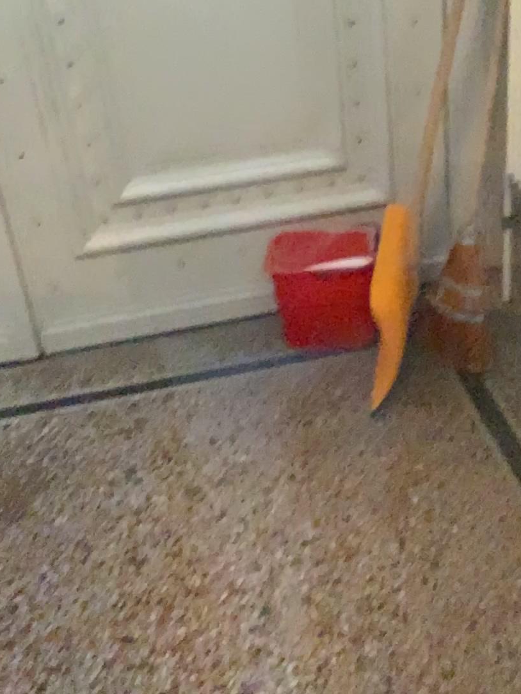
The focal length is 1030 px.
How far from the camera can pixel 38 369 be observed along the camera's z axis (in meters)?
2.68

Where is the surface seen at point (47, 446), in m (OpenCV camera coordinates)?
(-0.52, 0.24, 2.55)

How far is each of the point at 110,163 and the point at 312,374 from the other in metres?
0.39

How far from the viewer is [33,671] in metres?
1.95

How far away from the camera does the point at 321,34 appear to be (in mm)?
1049

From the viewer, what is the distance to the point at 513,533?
207cm

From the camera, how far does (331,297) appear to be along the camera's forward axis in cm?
119

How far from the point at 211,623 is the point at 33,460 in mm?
707

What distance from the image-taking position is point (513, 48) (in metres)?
2.39

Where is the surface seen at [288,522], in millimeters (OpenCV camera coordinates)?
(57, 357, 2097)

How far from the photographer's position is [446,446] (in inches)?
89.3

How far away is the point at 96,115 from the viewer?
1.06 meters

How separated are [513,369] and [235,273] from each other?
1.22m

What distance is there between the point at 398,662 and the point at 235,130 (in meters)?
1.12

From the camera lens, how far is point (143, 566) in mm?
2176

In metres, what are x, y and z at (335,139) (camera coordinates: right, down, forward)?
(0.08, -0.23, 1.11)

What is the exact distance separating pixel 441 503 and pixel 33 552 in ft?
2.87
